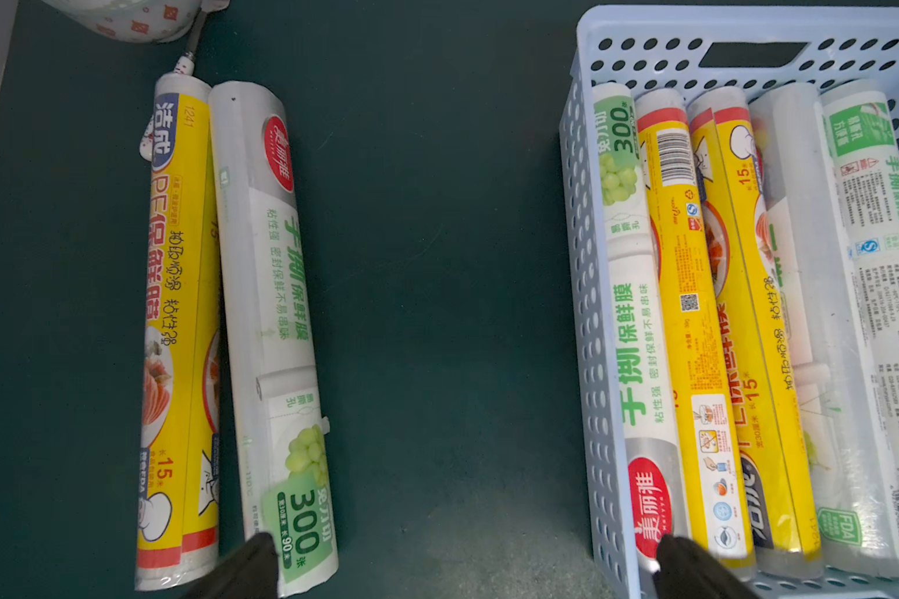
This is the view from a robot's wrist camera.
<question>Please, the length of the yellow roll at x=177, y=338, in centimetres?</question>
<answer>About 30.5 centimetres, I think.</answer>
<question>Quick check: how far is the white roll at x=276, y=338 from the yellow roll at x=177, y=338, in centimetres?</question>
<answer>Roughly 6.4 centimetres in a straight line.</answer>
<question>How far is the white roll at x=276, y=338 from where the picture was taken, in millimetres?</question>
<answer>Its depth is about 232 millimetres.</answer>
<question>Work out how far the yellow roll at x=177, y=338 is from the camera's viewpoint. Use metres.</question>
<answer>Its depth is about 0.239 metres.</answer>
